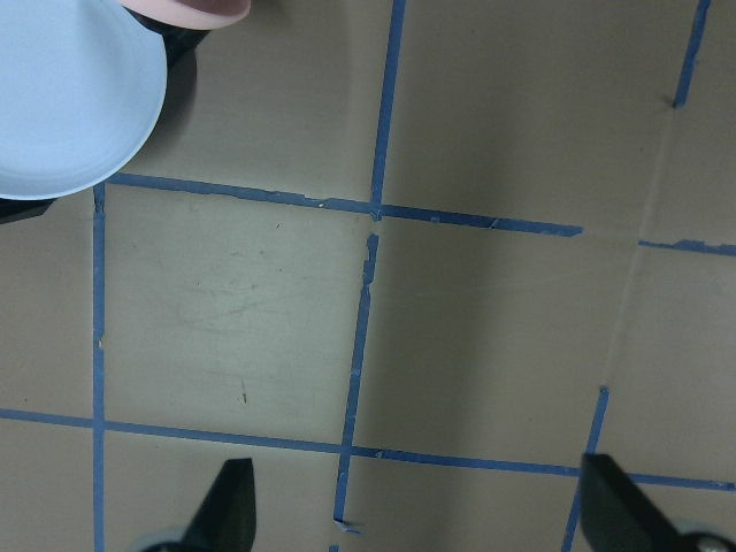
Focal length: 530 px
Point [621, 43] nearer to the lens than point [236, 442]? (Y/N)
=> Y
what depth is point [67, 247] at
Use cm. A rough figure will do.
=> approx. 47 centimetres
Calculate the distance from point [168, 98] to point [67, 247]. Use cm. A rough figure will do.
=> approx. 16 centimetres
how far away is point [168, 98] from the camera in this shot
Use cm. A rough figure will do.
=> approx. 44 centimetres
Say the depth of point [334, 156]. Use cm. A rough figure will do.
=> approx. 45 centimetres
